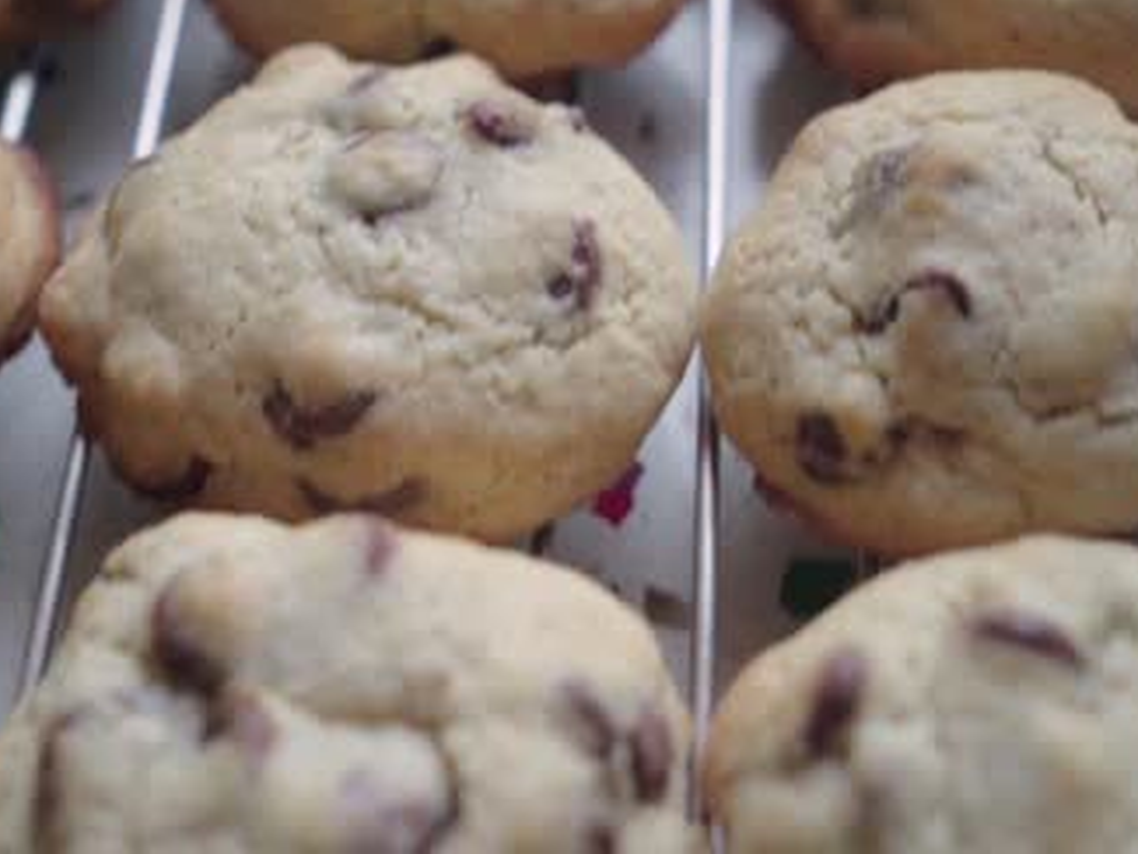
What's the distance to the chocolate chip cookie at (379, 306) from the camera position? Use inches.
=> About 10.7in.
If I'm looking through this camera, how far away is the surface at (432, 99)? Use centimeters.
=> I'd estimate 29.0cm.
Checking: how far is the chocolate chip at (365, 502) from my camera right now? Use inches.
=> Somewhere near 10.7in.
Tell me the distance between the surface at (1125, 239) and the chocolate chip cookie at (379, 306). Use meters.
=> 0.072m
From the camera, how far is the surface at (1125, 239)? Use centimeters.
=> It's about 26.8cm away.
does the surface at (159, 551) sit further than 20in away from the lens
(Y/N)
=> N.
